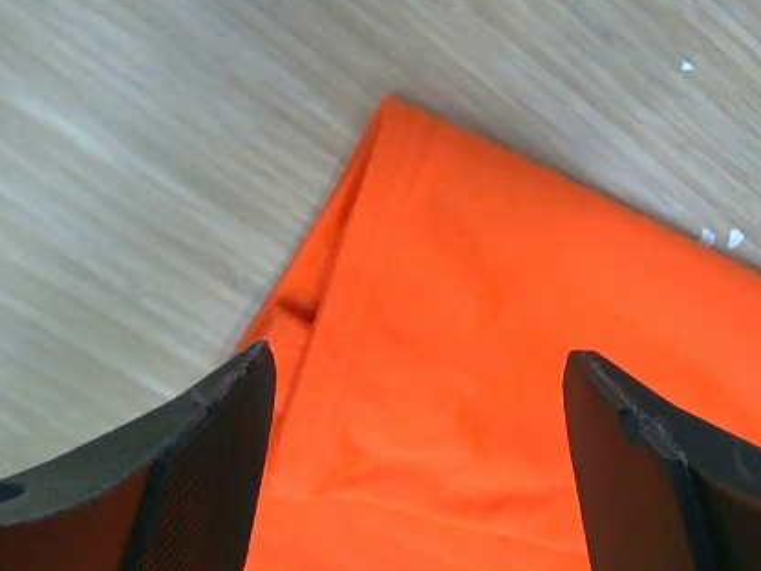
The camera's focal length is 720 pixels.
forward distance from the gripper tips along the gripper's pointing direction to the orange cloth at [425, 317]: 6.7 centimetres
